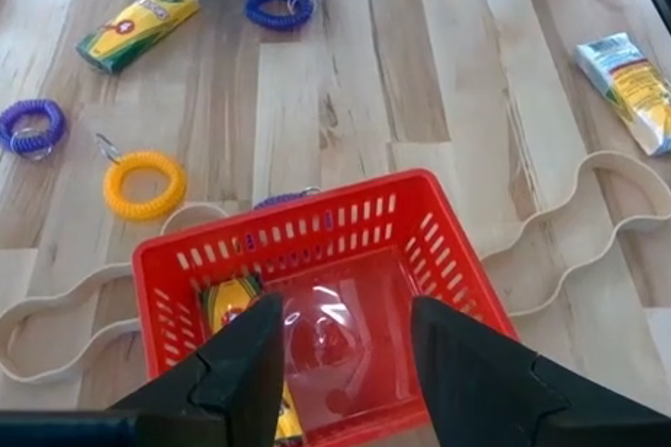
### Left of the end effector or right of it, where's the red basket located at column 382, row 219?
right

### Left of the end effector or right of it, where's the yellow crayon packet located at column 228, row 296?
left

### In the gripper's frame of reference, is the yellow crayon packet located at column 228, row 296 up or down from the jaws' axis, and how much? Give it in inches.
down: 2

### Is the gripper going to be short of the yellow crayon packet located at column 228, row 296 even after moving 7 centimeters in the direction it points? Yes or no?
Yes

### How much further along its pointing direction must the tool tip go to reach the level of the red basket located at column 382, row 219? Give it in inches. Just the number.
6

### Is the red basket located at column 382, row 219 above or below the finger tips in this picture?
Above

